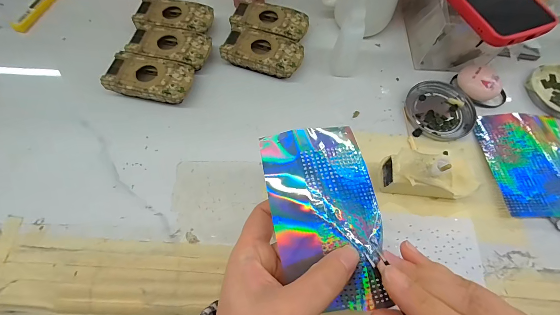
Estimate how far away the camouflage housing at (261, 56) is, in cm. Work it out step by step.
Edges: (225, 41), (301, 63)
Real size: about 10.0 cm
Apparent size = sqrt((301 - 225)^2 + (63 - 41)^2) = 79 px
Focal length: about 270 px
Distance from the camera = focal length * real size / apparent size = 270 * 10.0 / 79 = 34.2 cm
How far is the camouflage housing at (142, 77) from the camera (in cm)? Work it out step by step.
Edges: (107, 70), (191, 86)
Real size: about 10.0 cm
Apparent size = sqrt((191 - 107)^2 + (86 - 70)^2) = 86 px
Distance from the camera = focal length * real size / apparent size = 270 * 10.0 / 86 = 31.4 cm
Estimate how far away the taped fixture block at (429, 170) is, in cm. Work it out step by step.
Edges: (379, 172), (478, 182)
Real size: about 9.8 cm
Apparent size = sqrt((478 - 379)^2 + (182 - 172)^2) = 100 px
Distance from the camera = focal length * real size / apparent size = 270 * 9.8 / 100 = 26.5 cm
